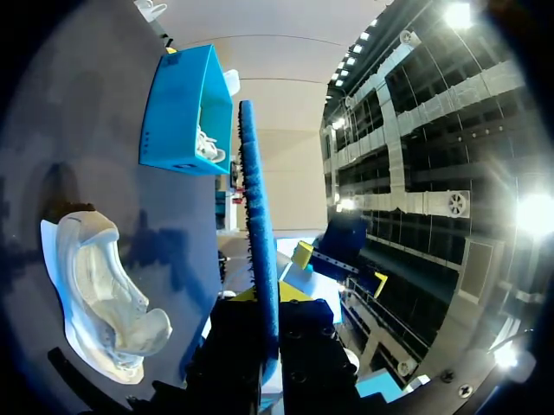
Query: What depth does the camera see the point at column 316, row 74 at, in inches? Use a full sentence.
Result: The point at column 316, row 74 appears at a camera distance of 70.2 inches.
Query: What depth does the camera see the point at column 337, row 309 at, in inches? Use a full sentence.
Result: The point at column 337, row 309 appears at a camera distance of 64.5 inches.
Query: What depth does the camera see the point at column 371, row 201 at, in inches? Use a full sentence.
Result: The point at column 371, row 201 appears at a camera distance of 221.5 inches.
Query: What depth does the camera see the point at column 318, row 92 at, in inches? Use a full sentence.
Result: The point at column 318, row 92 appears at a camera distance of 81.7 inches.
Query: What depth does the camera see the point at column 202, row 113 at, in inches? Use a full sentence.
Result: The point at column 202, row 113 appears at a camera distance of 24.8 inches.
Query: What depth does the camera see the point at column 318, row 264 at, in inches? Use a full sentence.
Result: The point at column 318, row 264 appears at a camera distance of 10.7 inches.
